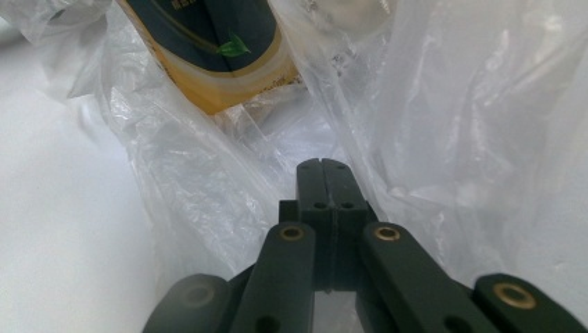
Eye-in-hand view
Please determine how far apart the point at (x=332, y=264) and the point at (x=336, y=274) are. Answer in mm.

I get 3 mm.

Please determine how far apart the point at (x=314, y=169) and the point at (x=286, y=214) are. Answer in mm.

I get 22 mm.

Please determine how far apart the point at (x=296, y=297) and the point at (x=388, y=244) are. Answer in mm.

I get 25 mm.

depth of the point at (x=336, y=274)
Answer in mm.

78 mm, roughly.

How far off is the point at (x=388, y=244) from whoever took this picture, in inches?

Close to 2.6 in.

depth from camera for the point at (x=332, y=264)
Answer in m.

It's roughly 0.079 m from the lens.

